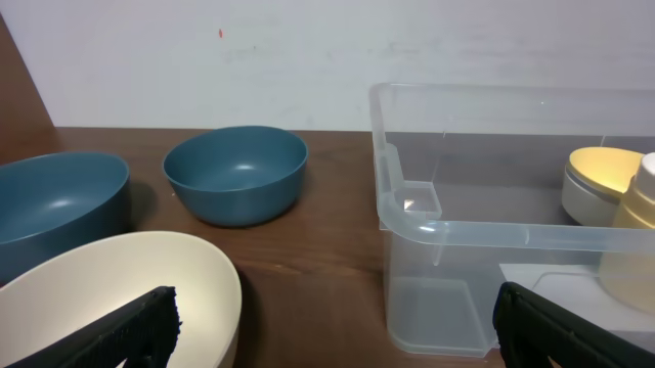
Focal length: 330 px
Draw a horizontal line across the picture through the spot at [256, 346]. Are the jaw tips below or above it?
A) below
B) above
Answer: B
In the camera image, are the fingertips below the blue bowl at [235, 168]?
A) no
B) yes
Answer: B
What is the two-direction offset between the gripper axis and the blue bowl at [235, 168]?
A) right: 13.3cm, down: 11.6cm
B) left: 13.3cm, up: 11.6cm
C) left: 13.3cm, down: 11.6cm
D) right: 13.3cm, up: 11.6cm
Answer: C
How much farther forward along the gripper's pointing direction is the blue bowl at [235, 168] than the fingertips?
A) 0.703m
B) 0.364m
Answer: B
